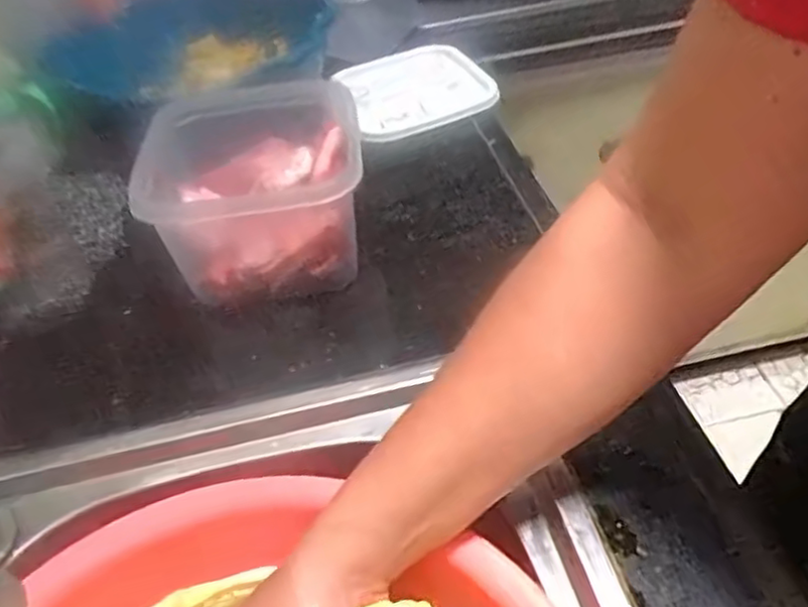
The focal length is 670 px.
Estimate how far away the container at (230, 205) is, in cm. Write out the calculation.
Edge pixels: (129, 179), (361, 179)
Physical span ≈ 17.8 cm
Span in the image = 361 - 129 = 232 px
Distance from the camera = focal length × physical span / span in the image = 670 × 17.8 / 232 = 51.4 cm
